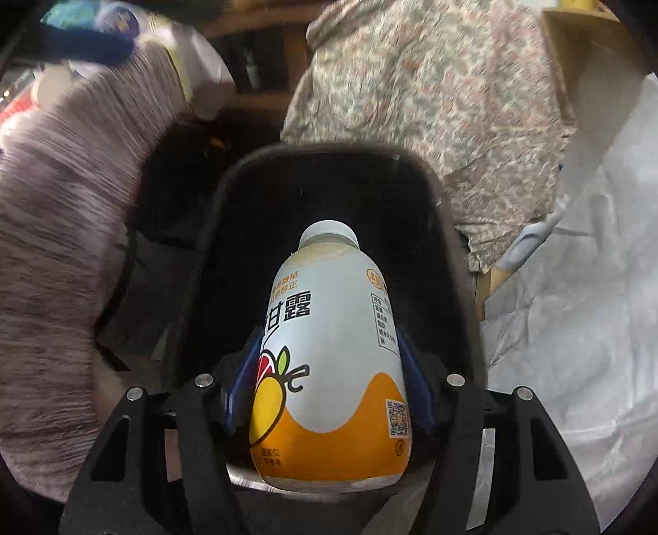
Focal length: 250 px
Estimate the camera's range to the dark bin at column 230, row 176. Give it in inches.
~8.9 in.
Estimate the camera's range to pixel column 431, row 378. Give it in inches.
~2.9 in.
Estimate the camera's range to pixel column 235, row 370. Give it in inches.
~3.2 in.
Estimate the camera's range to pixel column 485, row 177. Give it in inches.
~16.6 in.
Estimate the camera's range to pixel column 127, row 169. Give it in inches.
~4.1 in.
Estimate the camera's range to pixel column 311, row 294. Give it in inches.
~3.8 in.
